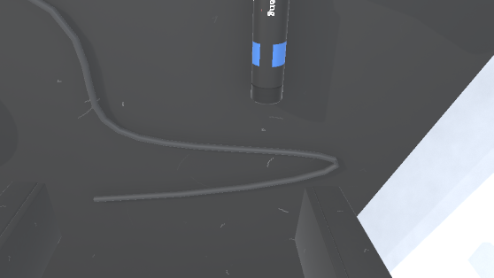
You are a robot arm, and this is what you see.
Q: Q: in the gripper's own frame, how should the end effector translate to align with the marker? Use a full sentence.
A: To aim the arm at the marker, jog it 0.039 m right and 0.037 m up.
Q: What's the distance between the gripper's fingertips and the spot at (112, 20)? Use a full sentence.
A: The gap from the gripper tips to the spot at (112, 20) is around 0.125 m.
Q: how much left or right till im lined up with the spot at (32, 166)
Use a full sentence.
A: The horizontal offset in the image from the tool tip to the spot at (32, 166) is 0.116 m left.
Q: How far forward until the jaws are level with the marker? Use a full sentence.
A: The axial distance from the jaws to the marker is 0.096 m.
